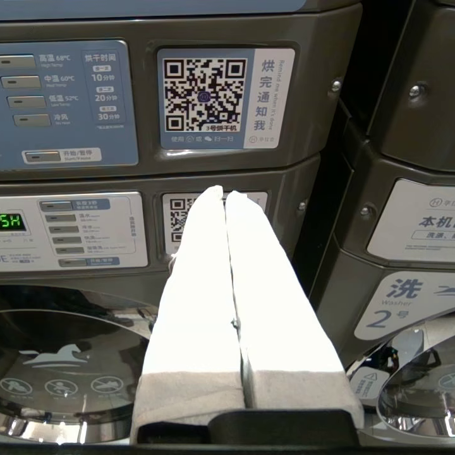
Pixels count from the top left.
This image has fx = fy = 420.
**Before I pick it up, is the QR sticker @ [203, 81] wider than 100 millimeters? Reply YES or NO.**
NO

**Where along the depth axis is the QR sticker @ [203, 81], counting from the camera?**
308 millimeters

